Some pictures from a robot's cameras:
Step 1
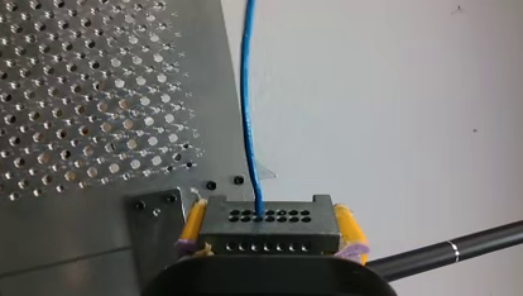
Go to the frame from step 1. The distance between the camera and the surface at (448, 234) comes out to 486 mm.
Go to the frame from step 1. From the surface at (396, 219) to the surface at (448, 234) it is 81 mm.
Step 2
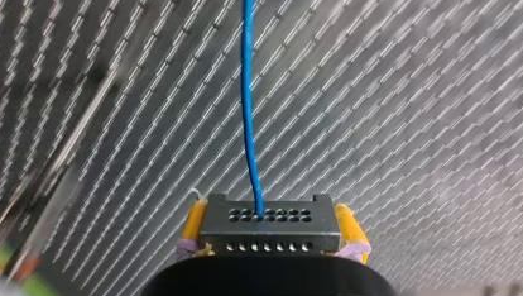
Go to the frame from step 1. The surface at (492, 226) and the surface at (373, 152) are 205 mm apart.
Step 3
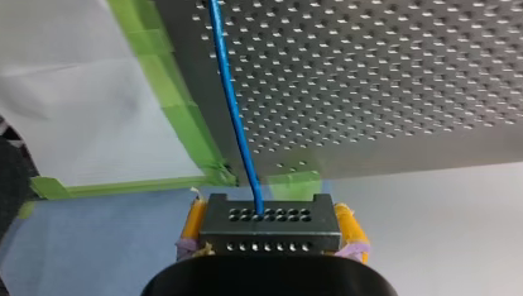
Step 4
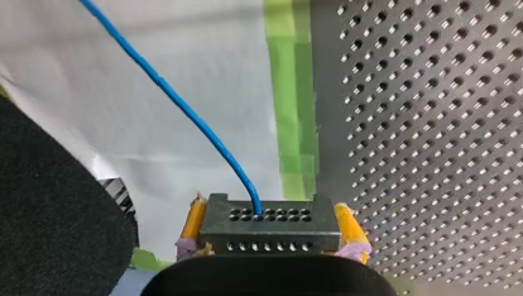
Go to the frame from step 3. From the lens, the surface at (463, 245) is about 734 mm away.
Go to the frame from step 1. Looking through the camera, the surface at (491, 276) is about 504 mm away.
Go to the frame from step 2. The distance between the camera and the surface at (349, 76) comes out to 263 mm.
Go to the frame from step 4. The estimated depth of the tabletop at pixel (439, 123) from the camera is 346 mm.
